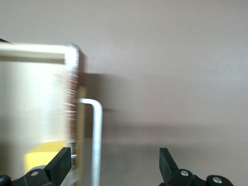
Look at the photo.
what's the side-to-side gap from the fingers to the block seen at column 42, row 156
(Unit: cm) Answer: left: 11.8 centimetres
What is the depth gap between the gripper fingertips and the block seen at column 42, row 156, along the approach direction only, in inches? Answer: ~2.5 inches
